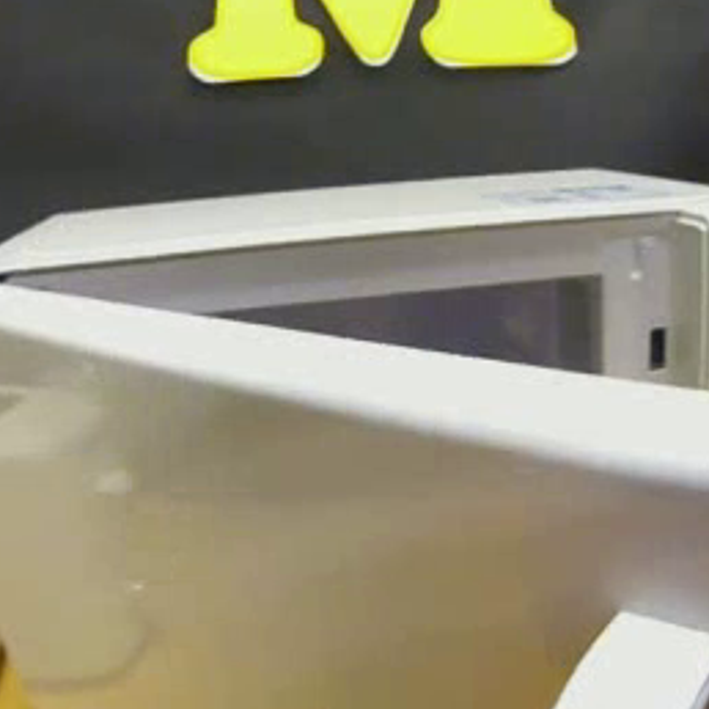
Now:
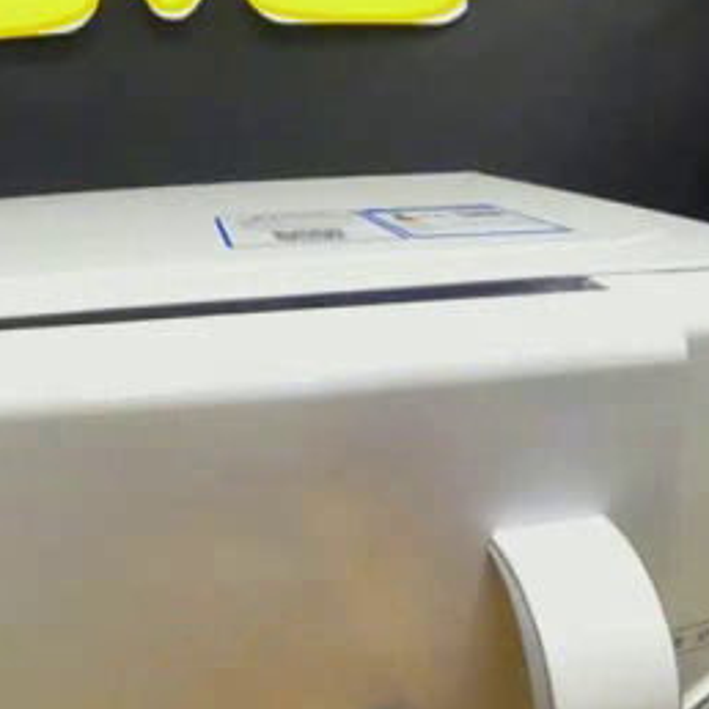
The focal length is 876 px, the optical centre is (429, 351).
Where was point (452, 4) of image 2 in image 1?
[567, 49]
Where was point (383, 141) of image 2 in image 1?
[525, 147]
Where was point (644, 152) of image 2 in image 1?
out of view
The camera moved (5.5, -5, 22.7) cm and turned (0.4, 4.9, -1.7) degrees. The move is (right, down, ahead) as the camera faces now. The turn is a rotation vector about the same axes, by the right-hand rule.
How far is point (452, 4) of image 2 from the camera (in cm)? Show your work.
Same point in image 1: (567, 49)
Lens distortion: too large to triangulate
Depth ≈ 52.3 cm
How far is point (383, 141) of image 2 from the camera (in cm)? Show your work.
Same point in image 1: (525, 147)
Lens distortion: too large to triangulate
Depth ≈ 52.7 cm
